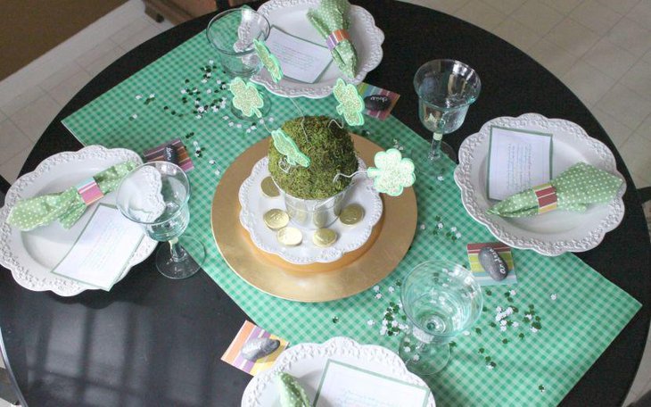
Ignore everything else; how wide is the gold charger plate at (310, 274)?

0.29 m

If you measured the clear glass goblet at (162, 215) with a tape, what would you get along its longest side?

0.18 m

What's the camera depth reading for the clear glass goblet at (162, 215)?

1.42 m

